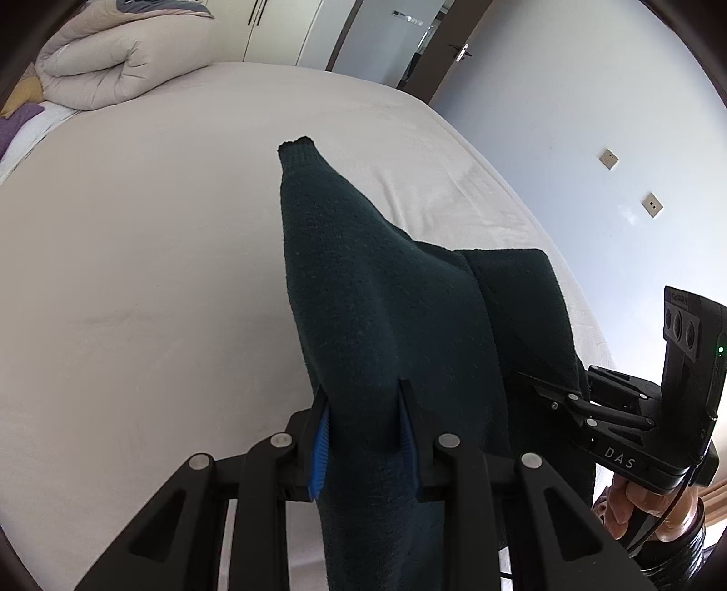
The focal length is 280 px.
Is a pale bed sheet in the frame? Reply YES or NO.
YES
